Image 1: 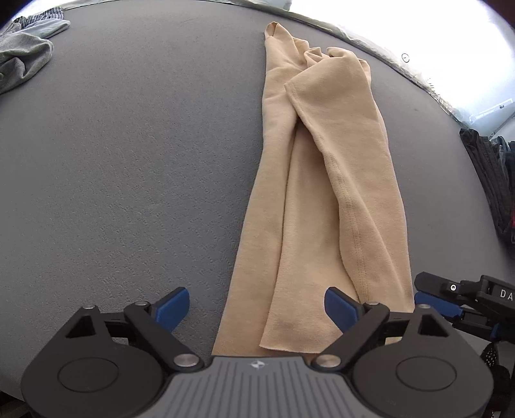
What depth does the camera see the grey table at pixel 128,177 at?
Roughly 17.9 centimetres
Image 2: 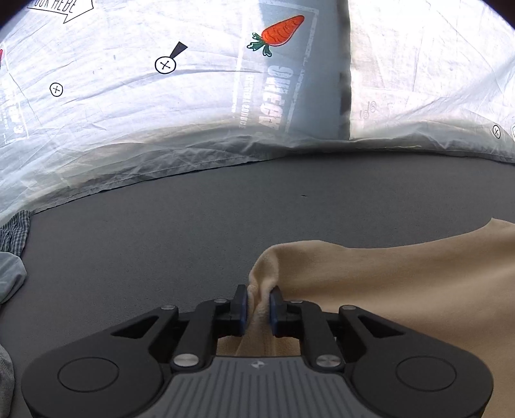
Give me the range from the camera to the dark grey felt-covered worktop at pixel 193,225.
Roughly 23.8 centimetres
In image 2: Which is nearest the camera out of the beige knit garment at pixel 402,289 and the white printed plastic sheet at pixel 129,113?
The beige knit garment
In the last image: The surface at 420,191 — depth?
Roughly 22.9 centimetres
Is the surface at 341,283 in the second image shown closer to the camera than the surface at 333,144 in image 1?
Yes
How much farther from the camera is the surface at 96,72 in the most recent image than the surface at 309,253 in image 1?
3.4 centimetres
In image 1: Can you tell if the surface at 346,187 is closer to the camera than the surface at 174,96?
Yes
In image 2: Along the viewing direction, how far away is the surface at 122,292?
Roughly 19.1 centimetres
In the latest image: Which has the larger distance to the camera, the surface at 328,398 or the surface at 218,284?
The surface at 218,284
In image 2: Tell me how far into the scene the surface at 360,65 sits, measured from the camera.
Roughly 21.3 centimetres
